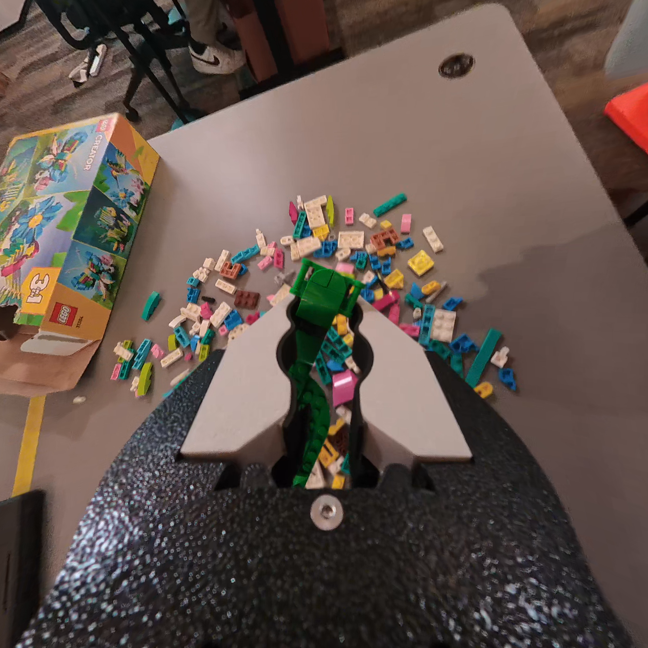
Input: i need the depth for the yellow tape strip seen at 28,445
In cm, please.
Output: 30.1cm.
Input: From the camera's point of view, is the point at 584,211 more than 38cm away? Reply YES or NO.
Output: NO.
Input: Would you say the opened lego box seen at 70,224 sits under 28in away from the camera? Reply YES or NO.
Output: YES.
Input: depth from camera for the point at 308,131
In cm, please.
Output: 31.5cm.
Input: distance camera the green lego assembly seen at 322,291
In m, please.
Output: 0.113m.
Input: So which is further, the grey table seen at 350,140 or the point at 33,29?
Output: The point at 33,29.
